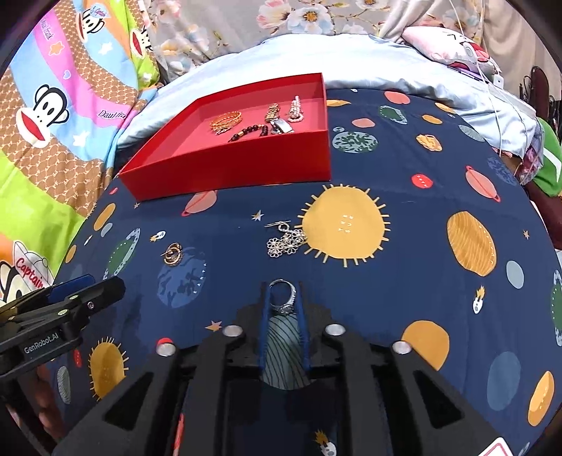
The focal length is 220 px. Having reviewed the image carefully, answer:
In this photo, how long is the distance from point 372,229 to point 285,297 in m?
0.078

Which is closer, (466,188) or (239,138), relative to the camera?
(466,188)

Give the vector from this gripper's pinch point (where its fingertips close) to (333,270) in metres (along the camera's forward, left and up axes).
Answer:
(0.008, -0.032, 0.014)

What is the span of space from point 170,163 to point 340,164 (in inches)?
6.53

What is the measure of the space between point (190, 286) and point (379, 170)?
190 millimetres

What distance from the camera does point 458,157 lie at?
0.177 metres

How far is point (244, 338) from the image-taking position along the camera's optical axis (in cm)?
7.6

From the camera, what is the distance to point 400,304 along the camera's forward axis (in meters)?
0.114

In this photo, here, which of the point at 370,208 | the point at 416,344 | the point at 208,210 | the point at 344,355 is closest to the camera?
the point at 344,355

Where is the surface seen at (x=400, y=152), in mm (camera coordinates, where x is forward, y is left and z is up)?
(194, -125, 89)

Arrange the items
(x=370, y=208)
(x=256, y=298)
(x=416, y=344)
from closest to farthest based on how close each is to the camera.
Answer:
(x=416, y=344), (x=256, y=298), (x=370, y=208)

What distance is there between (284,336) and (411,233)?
11.3 centimetres

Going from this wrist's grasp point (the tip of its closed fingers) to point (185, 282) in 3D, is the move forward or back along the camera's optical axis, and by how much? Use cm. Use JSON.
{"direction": "forward", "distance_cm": 2.7}

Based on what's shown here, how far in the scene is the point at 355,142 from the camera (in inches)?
8.53

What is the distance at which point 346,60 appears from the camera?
41.5cm

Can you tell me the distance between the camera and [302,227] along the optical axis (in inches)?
6.41

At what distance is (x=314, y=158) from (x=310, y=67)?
38.4 cm

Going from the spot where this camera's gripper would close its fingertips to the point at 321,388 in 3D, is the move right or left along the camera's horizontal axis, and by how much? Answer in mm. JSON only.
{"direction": "right", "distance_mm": 20}

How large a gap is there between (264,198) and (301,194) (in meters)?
0.033

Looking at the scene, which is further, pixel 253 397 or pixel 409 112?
pixel 409 112

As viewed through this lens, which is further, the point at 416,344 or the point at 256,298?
the point at 256,298

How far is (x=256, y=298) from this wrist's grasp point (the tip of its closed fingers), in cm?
2.0

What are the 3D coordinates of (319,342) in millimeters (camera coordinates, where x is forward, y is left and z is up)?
(75, -14, -41)

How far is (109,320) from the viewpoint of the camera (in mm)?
145

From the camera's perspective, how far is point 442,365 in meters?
0.083

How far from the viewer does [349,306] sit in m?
0.121

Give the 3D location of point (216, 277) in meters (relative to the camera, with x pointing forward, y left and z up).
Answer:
(0.153, 0.048, -0.031)
